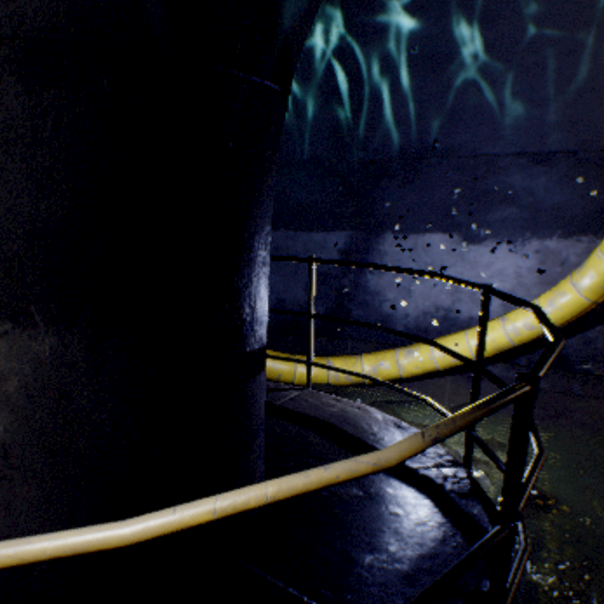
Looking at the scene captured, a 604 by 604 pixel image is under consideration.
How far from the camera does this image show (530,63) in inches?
247

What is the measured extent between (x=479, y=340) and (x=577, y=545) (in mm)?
2157

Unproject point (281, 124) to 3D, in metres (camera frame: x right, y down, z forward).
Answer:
(-0.11, -0.85, 2.87)

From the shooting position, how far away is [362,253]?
26.7ft

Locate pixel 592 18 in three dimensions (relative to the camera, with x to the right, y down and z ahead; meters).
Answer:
(2.69, -2.58, 5.72)

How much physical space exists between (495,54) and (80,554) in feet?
22.0

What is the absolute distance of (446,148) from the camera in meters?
7.25

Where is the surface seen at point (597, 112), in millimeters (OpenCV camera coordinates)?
(3063, -1913, 6263)

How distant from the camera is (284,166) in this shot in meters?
8.12

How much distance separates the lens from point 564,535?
4.43m

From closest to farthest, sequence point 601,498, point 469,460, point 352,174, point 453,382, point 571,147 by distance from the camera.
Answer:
point 469,460 < point 601,498 < point 571,147 < point 453,382 < point 352,174

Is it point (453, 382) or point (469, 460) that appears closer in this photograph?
point (469, 460)

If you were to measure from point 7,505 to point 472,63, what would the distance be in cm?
634

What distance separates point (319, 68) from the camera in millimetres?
7229

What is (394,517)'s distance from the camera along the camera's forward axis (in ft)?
10.2

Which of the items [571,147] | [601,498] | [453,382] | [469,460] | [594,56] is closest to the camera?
[469,460]

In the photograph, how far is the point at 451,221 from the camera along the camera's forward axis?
745 centimetres

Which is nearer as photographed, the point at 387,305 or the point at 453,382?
the point at 453,382

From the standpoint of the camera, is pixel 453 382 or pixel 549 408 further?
pixel 453 382

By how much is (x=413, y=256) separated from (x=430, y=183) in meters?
0.95

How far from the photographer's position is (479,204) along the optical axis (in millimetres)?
7223

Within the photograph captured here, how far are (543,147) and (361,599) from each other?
5735mm

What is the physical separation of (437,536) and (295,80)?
607 centimetres
